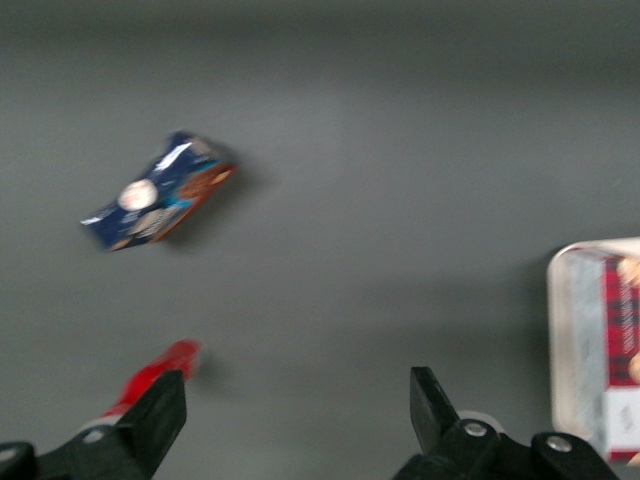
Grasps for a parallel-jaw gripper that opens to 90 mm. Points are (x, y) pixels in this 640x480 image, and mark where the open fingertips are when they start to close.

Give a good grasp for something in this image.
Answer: [[131, 170], [181, 222]]

